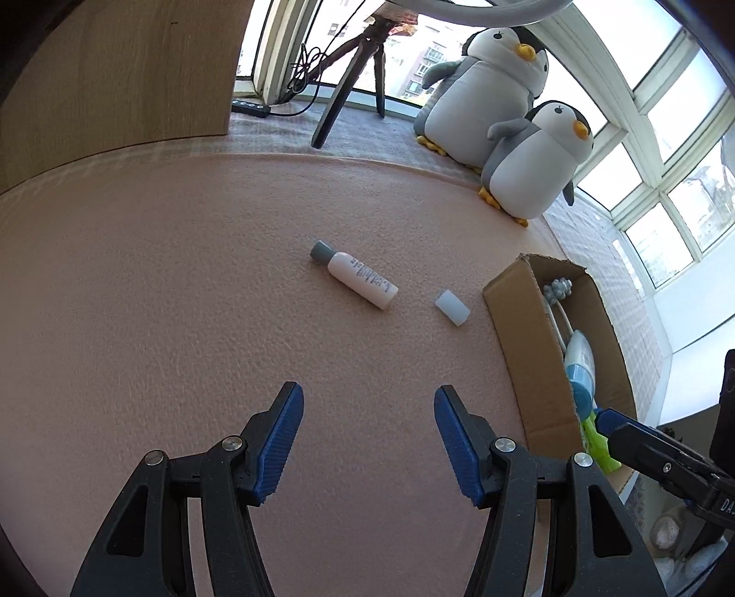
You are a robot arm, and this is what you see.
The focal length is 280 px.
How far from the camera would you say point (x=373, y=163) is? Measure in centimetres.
~31.5 centimetres.
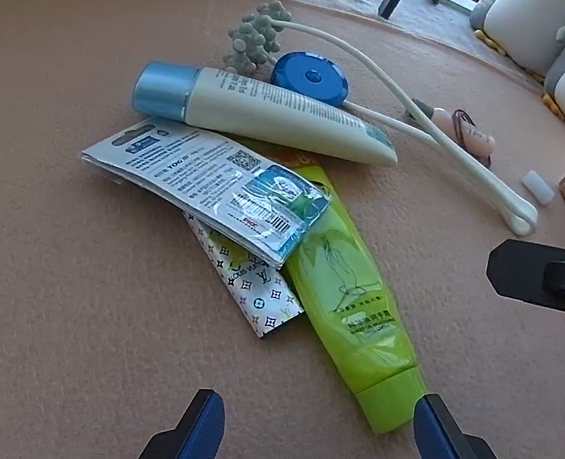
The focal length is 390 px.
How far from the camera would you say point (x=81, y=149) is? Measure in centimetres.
~18.2 centimetres.
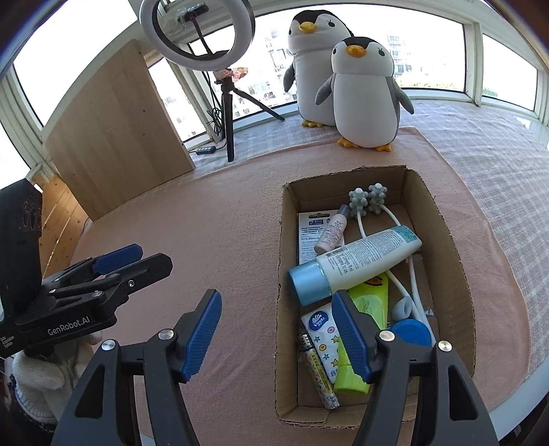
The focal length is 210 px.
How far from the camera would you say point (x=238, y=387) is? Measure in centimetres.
~19.6 centimetres.
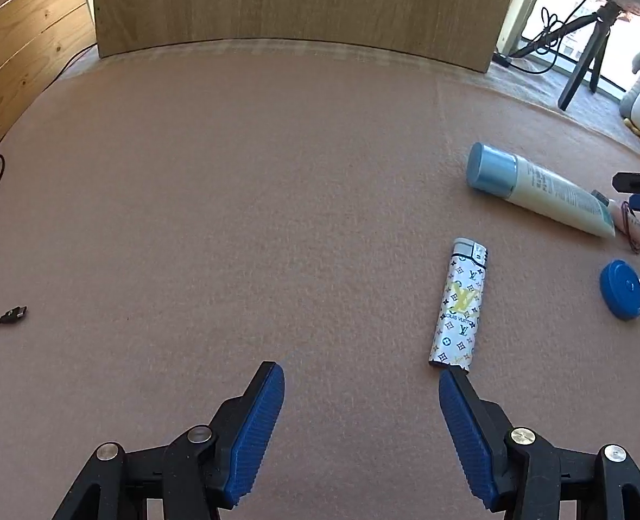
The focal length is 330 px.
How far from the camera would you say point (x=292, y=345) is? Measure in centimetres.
~16.8 centimetres.
